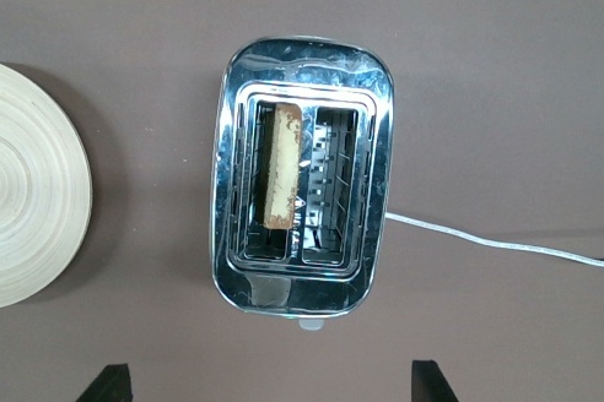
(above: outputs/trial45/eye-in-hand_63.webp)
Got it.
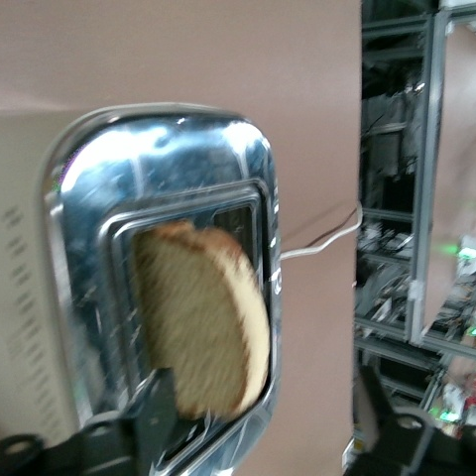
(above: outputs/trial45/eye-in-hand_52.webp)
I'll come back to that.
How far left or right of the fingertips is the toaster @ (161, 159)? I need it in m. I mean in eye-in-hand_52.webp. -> Left: 0.050 m
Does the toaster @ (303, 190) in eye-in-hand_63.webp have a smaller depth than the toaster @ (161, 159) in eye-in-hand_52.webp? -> No
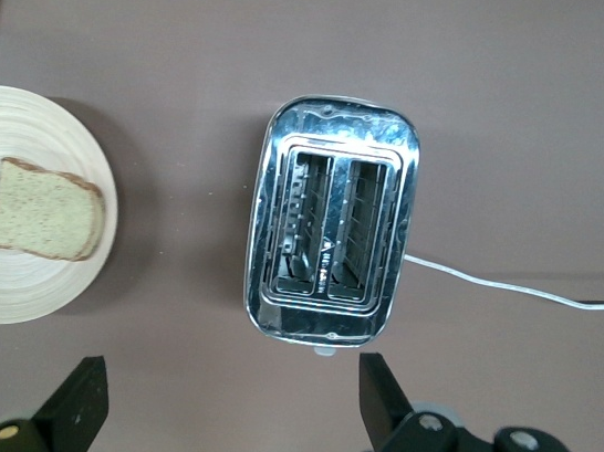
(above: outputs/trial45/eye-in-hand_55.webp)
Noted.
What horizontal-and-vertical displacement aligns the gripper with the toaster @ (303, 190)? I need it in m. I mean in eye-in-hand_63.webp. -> Right: 0.013 m, up: 0.036 m
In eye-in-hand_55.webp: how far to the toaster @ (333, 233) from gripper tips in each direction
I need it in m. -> Right: 0.084 m, up: 0.003 m, forward: 0.257 m
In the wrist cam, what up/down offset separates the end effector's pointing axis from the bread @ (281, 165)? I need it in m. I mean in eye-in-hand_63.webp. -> Up: 0.059 m
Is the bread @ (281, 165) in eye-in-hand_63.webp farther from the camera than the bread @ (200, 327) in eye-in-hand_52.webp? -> Yes
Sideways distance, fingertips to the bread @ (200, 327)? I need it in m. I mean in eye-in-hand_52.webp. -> Left: 0.034 m
